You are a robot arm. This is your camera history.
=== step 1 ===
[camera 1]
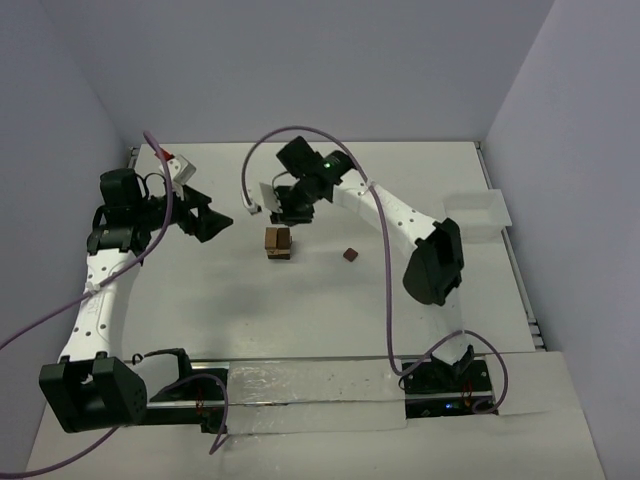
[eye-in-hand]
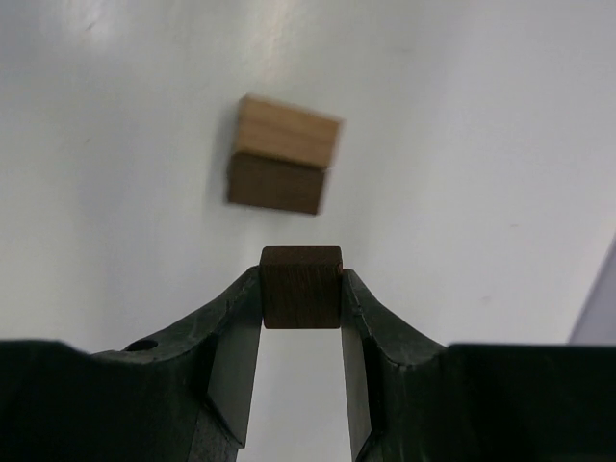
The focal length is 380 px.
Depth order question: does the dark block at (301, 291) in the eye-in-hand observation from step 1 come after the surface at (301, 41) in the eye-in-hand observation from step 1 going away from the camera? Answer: No
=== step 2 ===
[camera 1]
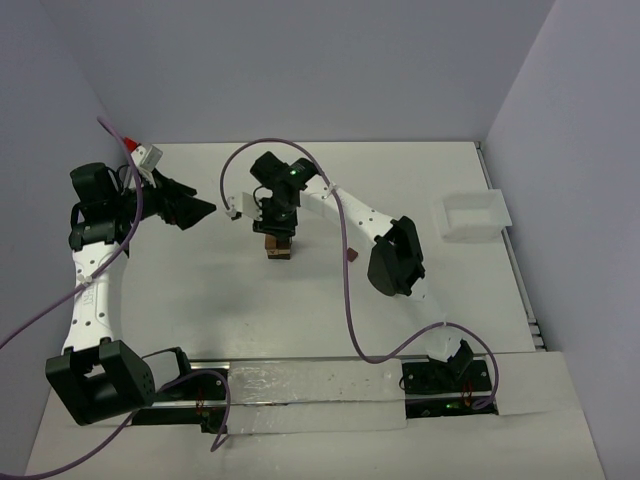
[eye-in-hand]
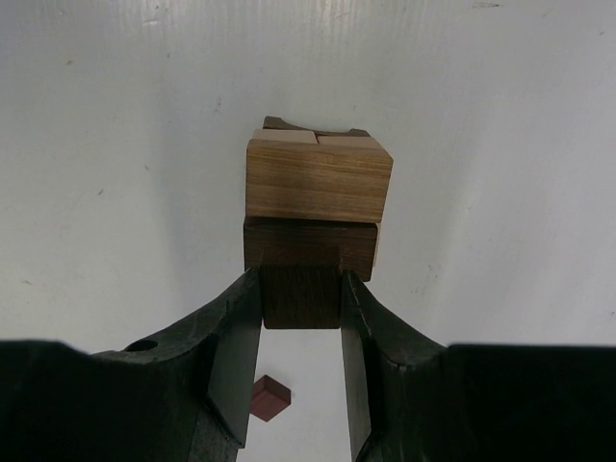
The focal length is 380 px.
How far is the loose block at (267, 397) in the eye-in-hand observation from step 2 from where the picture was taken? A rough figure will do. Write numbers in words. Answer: Two hundred ninety-nine millimetres
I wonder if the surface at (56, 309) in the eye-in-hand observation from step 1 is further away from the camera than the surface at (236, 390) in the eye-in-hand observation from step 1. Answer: Yes
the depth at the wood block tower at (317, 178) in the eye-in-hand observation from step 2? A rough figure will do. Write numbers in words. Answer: One hundred fifty-six millimetres
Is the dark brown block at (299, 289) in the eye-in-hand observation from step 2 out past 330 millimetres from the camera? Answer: No
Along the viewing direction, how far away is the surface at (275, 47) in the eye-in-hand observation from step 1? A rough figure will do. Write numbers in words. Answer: Two hundred seventy-three millimetres
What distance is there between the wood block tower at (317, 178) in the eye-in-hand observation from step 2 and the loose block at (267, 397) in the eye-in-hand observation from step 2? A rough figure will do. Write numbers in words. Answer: Two hundred thirteen millimetres
